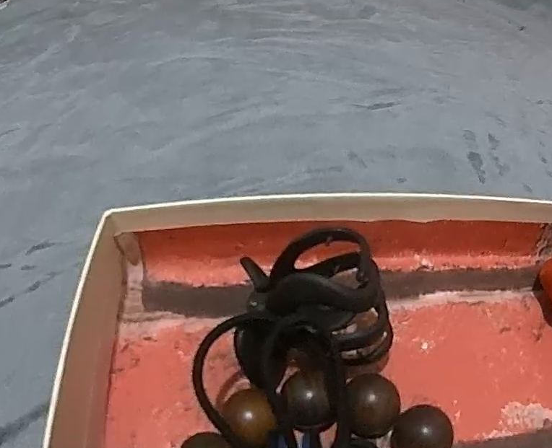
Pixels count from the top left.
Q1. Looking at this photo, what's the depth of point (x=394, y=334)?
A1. 6.5 inches

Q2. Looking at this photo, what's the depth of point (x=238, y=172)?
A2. 9.9 inches

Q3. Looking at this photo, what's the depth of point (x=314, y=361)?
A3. 5.1 inches

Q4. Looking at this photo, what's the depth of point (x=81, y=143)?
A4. 11.4 inches

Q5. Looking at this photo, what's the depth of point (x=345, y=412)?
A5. 4.5 inches

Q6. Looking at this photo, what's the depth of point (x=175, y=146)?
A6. 10.9 inches

